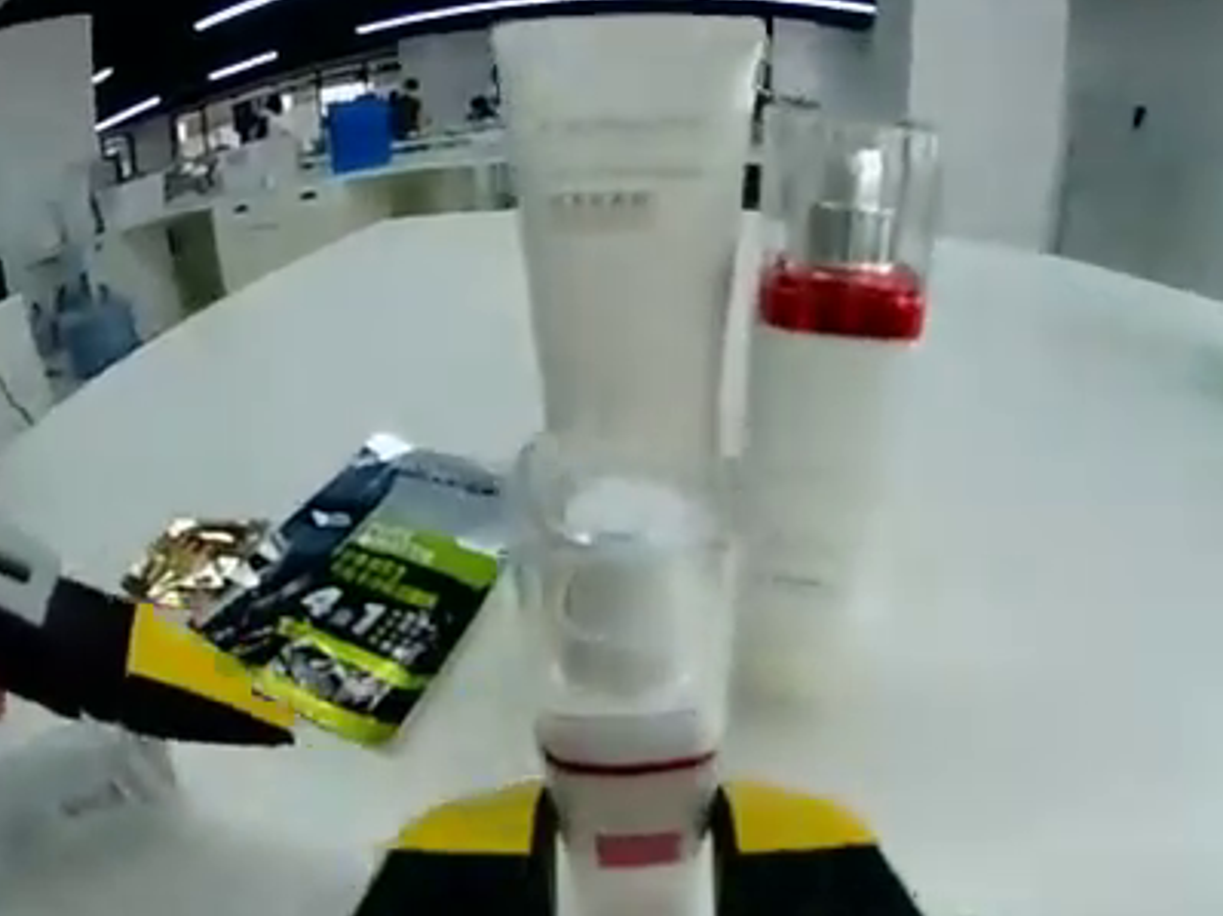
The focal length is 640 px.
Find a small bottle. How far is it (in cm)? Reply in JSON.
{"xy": [850, 185], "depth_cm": 11.9}
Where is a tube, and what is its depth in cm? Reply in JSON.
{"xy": [626, 105], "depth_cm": 12.0}
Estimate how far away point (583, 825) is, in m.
0.10
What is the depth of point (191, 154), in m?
3.94
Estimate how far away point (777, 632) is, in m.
0.17
